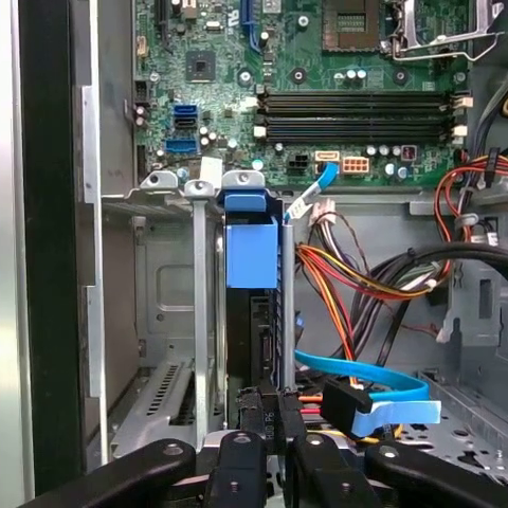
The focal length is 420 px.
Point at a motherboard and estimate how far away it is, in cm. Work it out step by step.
Location: (276, 87)
Edges: (135, 94), (465, 94)
Size in pixels = 465 - 135 = 330 px
Real size: about 23.5 cm
Depth = focal length * real size / size in pixels = 420 * 23.5 / 330 = 29.9 cm
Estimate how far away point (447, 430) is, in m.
0.241
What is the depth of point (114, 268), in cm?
26.8
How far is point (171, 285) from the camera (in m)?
0.328
